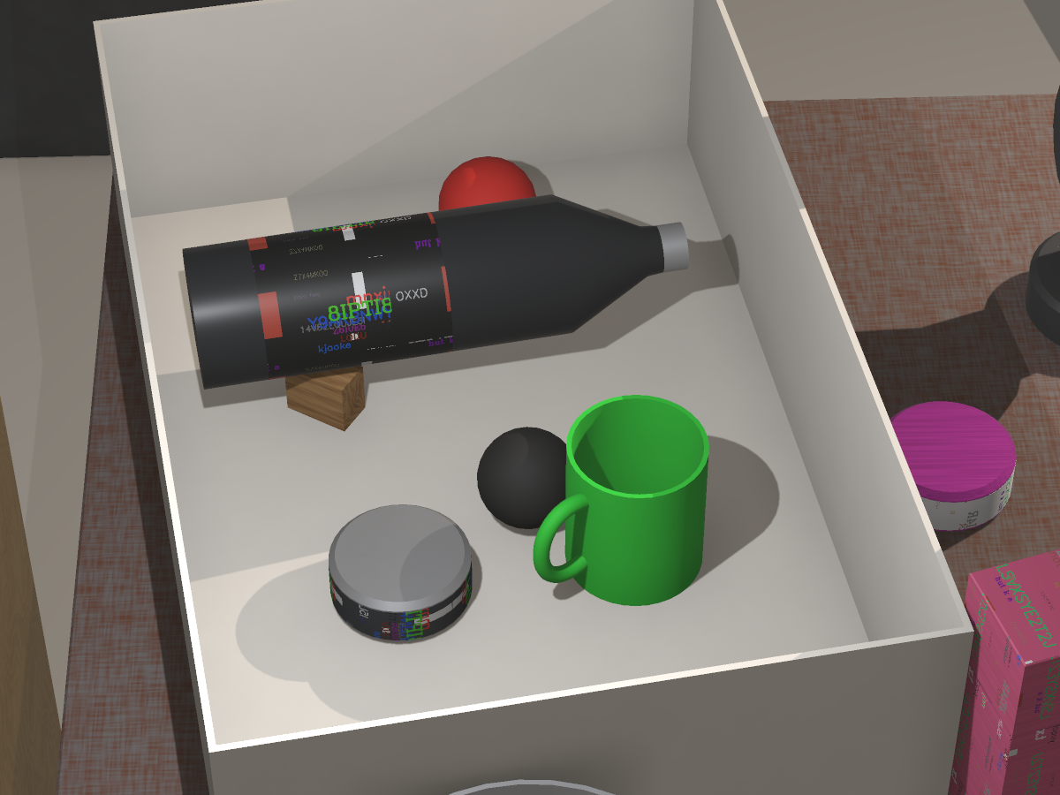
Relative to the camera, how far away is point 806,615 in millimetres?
1781

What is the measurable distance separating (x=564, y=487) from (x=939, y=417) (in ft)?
0.796

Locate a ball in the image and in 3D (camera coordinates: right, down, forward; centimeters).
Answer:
(523, 476), at (-0.4, 4.7, 178.7)

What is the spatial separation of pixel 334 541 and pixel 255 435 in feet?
0.447

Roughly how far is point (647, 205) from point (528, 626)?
1.259 feet

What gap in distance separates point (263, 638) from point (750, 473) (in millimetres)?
324

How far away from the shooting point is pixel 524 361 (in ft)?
6.339

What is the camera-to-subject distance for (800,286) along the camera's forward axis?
180.9 cm

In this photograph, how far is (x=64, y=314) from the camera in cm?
313.0

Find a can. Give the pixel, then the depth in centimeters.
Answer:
[400,572], 175.9 centimeters

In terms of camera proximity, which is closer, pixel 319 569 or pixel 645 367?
pixel 319 569

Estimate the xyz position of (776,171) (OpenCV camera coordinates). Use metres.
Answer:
(0.151, -0.138, 1.828)

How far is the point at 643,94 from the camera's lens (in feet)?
6.705

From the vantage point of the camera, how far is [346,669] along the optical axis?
69.00 inches

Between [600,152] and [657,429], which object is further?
[600,152]

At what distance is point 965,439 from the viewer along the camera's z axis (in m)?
1.839

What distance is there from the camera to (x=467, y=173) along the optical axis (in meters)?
1.958

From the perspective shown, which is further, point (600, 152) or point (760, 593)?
point (600, 152)

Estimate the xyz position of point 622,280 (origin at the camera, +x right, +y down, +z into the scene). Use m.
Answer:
(0.057, -0.073, 1.860)
